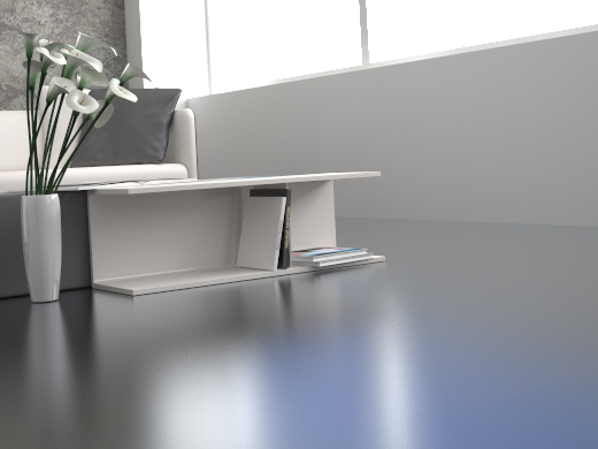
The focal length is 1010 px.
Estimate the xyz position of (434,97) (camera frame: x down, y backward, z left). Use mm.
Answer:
(-680, -5366, -724)

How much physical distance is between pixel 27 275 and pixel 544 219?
8.69 ft

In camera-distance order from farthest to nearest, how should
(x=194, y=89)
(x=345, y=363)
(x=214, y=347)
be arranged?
(x=194, y=89) > (x=214, y=347) > (x=345, y=363)

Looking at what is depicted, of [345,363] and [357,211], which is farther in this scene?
[357,211]

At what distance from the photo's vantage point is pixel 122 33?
780cm

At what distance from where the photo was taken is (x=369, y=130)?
587cm

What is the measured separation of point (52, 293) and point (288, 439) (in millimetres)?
1731

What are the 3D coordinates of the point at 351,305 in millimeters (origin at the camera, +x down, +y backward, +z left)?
(204, -2593, -133)

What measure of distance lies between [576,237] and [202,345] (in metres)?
2.31

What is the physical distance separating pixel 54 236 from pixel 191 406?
1475 millimetres

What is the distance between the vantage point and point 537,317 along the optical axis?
7.43ft

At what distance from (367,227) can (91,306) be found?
2554 millimetres

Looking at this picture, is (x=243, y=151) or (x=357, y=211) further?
(x=243, y=151)

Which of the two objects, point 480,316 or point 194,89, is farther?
point 194,89

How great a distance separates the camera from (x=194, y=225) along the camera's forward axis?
3459 mm

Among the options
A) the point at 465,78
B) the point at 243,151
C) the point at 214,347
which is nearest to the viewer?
the point at 214,347

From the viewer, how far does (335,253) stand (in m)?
3.43

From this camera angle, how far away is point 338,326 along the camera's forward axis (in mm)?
2296

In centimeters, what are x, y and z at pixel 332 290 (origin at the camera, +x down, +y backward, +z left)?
(19, -289, -10)

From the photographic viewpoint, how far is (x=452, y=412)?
1.50 metres

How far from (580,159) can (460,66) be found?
92 cm

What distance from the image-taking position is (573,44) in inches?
178

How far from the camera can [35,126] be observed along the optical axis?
2.90m
